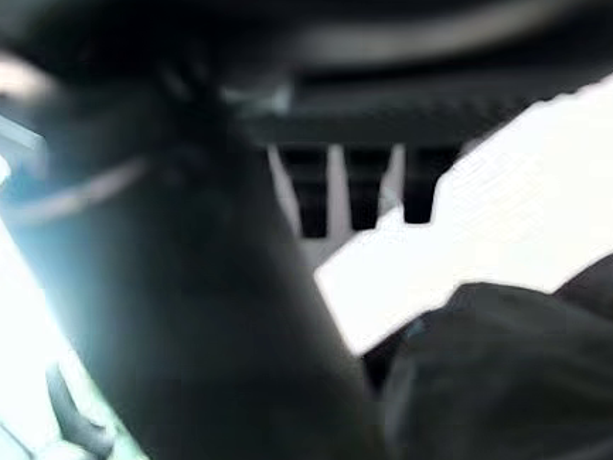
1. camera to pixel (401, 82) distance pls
It's about 6.3 centimetres away.
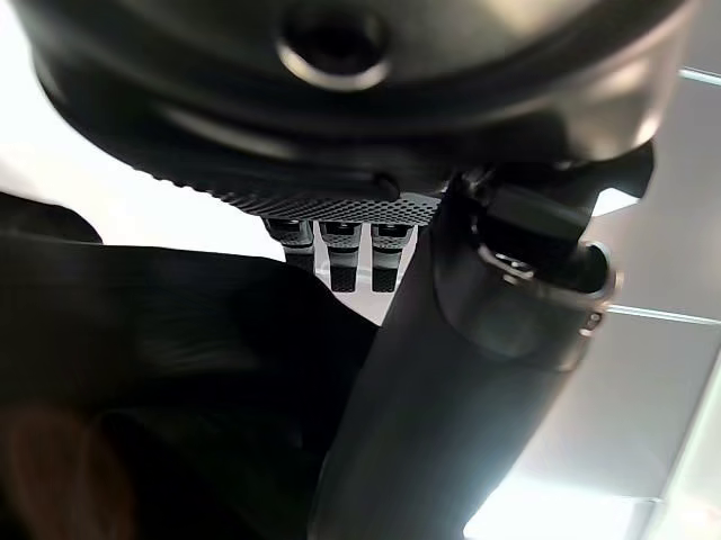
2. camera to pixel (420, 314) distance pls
It's about 7.0 centimetres away.
